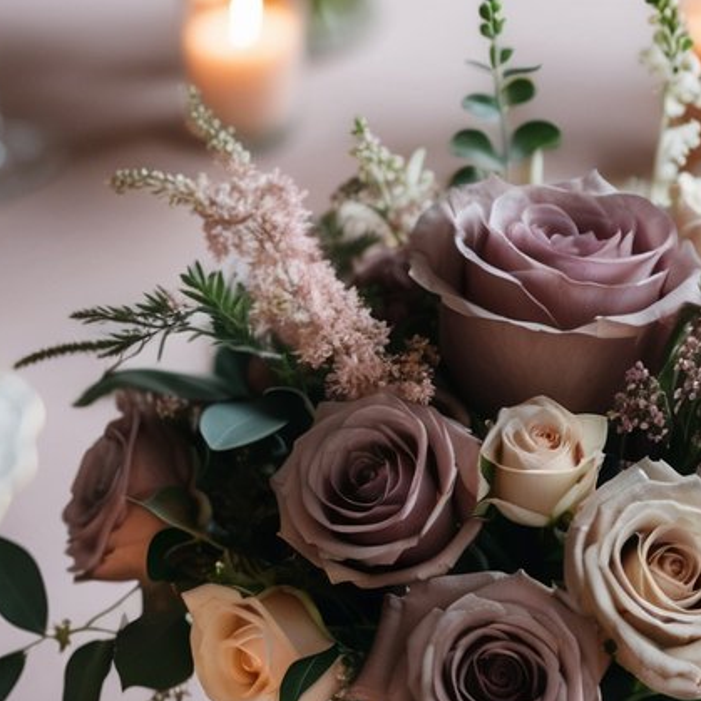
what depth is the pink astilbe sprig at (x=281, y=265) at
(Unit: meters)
1.005
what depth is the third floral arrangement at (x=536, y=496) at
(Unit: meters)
0.992
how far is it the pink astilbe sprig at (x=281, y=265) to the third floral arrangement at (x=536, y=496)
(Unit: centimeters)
10.5
